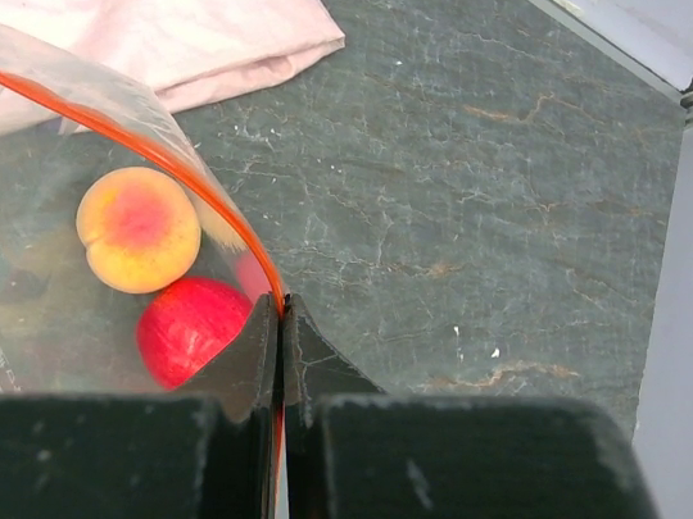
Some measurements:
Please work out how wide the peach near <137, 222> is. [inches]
roughly 2.9 inches
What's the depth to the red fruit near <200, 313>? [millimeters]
Roughly 320 millimeters.
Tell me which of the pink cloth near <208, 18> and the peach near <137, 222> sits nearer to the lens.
The peach is in front.
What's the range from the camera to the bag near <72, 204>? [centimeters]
The camera is 35.8 centimeters from the bag near <72, 204>.
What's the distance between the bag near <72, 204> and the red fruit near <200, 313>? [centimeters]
I'd say 12.9 centimeters.
